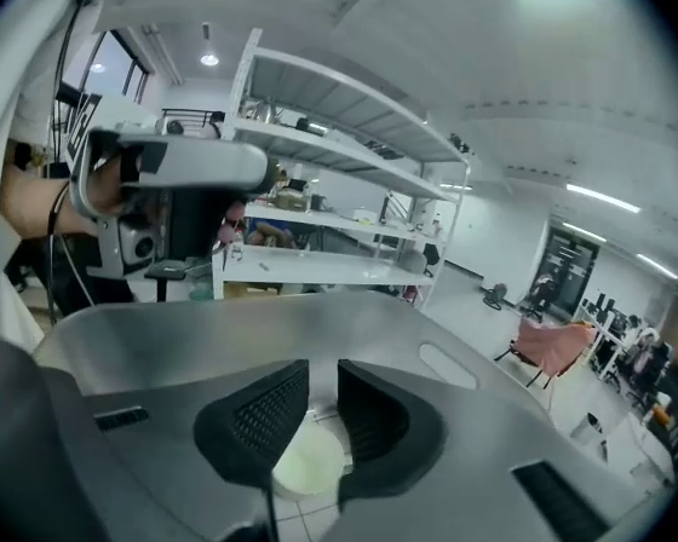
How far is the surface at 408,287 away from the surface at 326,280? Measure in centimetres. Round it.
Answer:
141 centimetres.
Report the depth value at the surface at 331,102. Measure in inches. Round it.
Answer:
41 inches.
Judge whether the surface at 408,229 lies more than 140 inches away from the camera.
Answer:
No.
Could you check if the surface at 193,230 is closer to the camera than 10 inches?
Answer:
Yes.
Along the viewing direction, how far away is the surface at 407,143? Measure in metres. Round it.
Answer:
1.50 metres.
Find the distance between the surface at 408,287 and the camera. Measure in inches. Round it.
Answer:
89 inches.
